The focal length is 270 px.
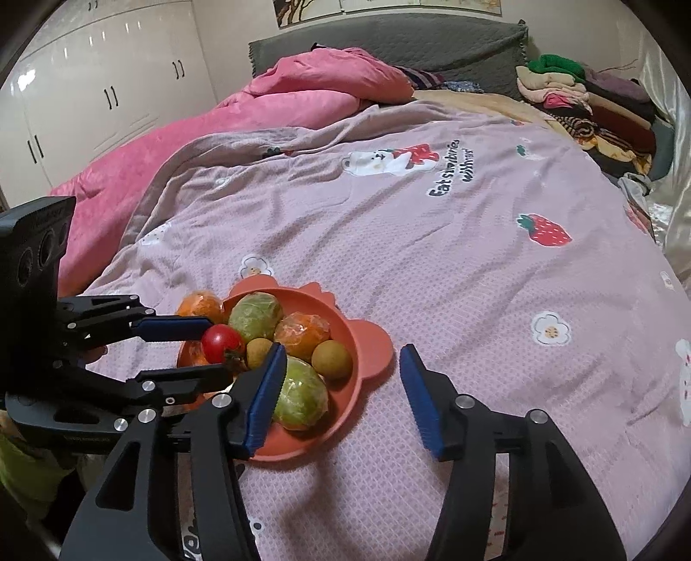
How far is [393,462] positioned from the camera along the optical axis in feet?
0.399

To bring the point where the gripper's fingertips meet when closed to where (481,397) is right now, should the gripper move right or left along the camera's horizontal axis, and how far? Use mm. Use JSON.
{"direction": "right", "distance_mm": 84}

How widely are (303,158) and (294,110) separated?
0.256 m

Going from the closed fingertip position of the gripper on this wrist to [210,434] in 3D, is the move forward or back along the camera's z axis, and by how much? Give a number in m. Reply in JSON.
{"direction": "back", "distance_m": 0.071}

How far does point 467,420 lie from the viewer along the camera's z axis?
0.064 meters

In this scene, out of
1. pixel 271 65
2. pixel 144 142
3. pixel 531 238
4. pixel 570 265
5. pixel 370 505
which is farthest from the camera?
pixel 271 65

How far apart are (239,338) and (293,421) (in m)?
0.062

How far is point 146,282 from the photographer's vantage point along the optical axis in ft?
0.917

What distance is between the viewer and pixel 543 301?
0.168 metres

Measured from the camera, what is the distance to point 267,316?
0.608ft

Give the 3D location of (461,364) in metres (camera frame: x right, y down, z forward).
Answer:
(0.077, 0.052, 0.155)

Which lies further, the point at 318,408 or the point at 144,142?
the point at 144,142

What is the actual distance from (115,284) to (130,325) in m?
0.253

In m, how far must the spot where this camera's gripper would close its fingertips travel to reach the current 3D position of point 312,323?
0.056

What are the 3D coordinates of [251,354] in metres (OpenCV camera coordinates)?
(-0.058, 0.045, 0.158)

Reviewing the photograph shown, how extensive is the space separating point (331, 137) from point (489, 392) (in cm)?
49.6

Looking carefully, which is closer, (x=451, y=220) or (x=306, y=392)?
(x=306, y=392)

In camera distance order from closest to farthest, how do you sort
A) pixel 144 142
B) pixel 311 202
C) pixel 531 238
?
pixel 531 238 < pixel 311 202 < pixel 144 142

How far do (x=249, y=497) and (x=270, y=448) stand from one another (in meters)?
0.041

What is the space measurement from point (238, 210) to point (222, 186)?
0.108 m

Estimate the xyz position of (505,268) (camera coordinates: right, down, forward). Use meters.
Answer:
(0.143, -0.014, 0.201)

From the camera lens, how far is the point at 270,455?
0.415 ft

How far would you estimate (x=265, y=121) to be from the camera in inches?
18.52

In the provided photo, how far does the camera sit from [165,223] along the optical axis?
0.343 meters

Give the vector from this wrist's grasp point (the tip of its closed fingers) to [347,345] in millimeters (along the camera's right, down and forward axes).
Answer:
(3, 5, 47)

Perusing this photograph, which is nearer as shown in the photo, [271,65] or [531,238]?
[531,238]

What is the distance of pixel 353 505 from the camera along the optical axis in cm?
10.8
